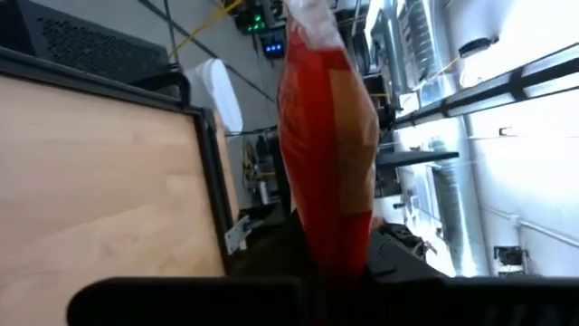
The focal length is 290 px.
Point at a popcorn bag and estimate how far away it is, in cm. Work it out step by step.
Position in the image: (328, 119)
Opposite edges: (281, 139), (377, 137)
Span in pixels = sqrt((377 - 281)^2 + (139 - 137)^2) = 96 px
True span ≈ 2.1 cm
Distance = focal length * true span / span in pixels = 290 * 2.1 / 96 = 6.3 cm
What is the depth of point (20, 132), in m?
0.280
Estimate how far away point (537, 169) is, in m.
2.774
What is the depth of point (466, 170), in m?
3.793
